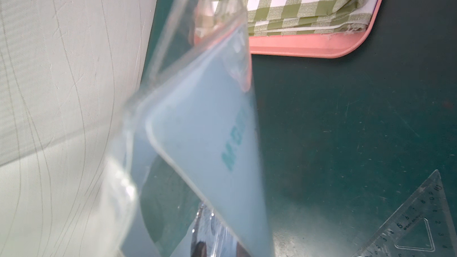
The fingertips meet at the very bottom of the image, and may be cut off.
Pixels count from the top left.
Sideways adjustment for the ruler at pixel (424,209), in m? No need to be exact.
right: 0.20 m
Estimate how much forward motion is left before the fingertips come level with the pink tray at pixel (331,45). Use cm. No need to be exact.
20 cm
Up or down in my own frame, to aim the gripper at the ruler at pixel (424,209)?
down
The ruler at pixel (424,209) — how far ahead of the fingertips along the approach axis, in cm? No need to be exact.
8 cm
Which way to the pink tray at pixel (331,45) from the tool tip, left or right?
right
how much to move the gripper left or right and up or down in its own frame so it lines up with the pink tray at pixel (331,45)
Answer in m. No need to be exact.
right: 0.14 m, up: 0.09 m
